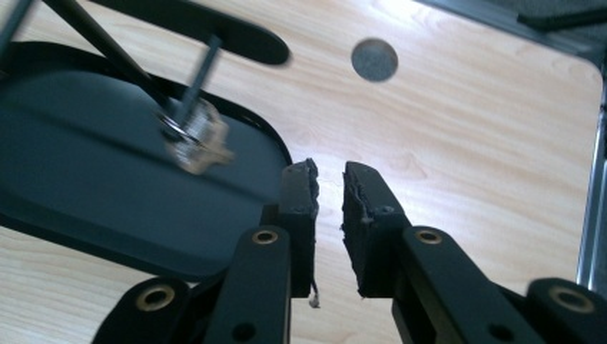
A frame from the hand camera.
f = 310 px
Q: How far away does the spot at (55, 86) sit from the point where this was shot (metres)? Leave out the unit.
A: 0.281
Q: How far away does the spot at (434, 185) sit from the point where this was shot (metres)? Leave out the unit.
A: 0.303
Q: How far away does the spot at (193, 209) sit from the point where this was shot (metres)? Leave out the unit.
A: 0.275
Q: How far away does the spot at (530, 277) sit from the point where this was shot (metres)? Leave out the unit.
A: 0.296
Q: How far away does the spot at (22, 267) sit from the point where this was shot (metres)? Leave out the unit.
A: 0.256
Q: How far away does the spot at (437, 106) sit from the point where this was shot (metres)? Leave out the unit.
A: 0.318
